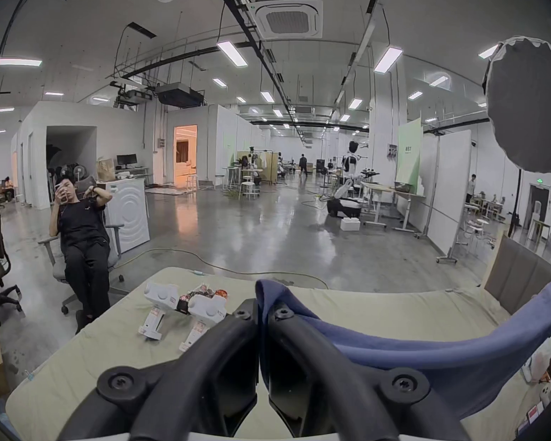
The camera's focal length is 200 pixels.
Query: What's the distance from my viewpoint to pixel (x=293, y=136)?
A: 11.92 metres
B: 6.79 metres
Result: B
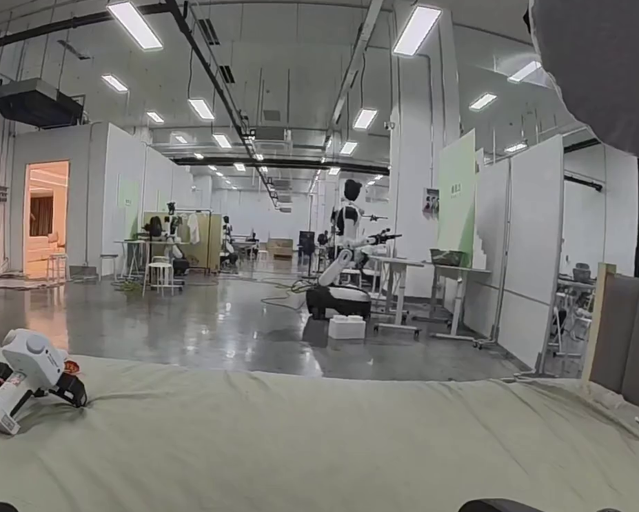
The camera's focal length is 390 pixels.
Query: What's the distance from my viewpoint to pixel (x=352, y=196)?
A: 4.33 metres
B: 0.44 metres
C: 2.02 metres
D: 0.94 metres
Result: A
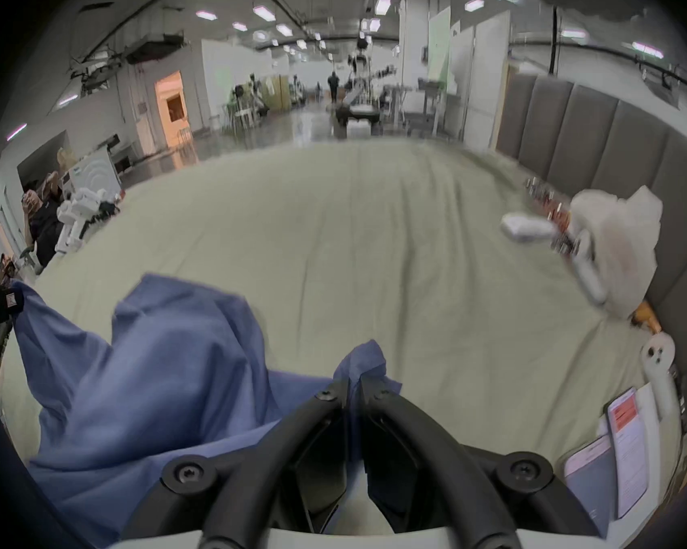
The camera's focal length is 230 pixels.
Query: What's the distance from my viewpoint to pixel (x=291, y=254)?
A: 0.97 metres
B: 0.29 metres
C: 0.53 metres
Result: B
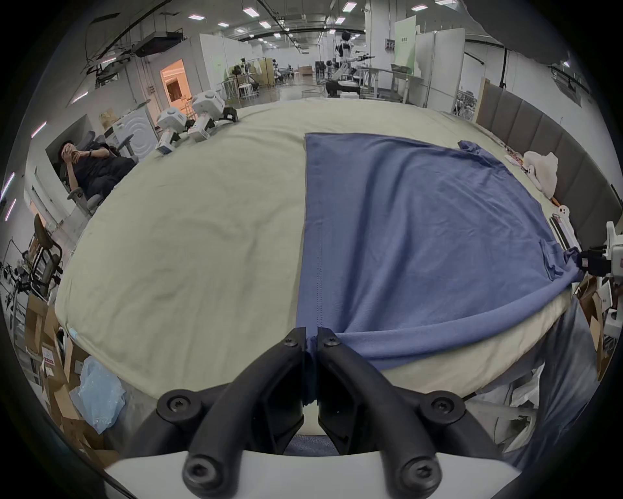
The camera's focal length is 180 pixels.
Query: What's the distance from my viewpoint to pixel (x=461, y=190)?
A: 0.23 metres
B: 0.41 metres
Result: A
